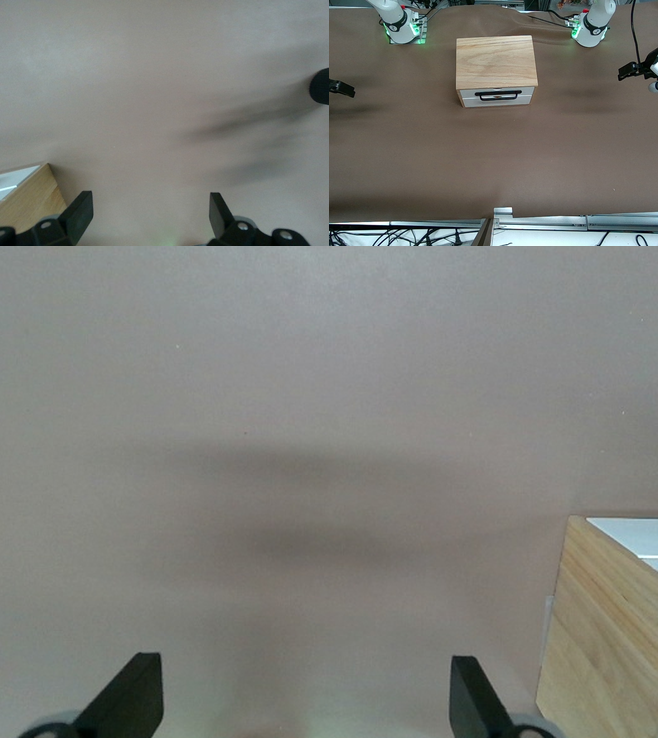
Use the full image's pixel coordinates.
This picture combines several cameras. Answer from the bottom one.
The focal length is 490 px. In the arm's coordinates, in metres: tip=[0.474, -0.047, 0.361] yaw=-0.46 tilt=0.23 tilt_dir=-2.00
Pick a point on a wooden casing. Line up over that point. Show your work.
Wooden casing: at (613, 664)
Spot straight below the gripper: (326, 430)
Gap right in the picture ≈ 0.270 m
Gap up in the picture ≈ -0.204 m
Picture right, in the arm's axes = (cos(yaw), sin(yaw)) = (cos(-0.46), sin(-0.46)) = (0.896, -0.444)
Picture up, in the arm's axes = (-sin(yaw), cos(yaw)) = (0.444, 0.896)
Move = gap right × picture right + gap up × picture up = 0.270 × (0.896, -0.444) + (-0.204) × (0.444, 0.896) = (0.151, -0.303) m
New position = tip + move = (0.474, -0.047) + (0.151, -0.303) = (0.625, -0.350) m
Distance to move = √(0.151² + (-0.303)²) = 0.339 m
Lined up before the move (within 0.02 m)? 0.339 ≥ 0.02, so no
